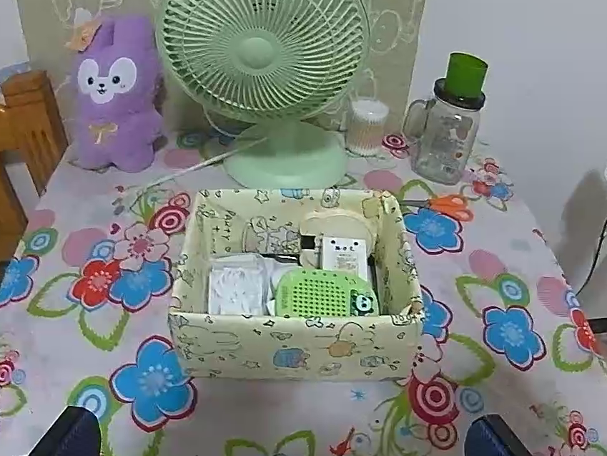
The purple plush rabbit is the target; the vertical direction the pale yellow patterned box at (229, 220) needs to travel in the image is up.
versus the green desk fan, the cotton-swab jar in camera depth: farther
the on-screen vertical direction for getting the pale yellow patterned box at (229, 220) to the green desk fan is up
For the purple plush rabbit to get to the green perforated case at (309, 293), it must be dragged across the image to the right.
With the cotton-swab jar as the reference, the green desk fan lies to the left in the picture.
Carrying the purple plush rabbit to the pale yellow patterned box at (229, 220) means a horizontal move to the right in the frame.
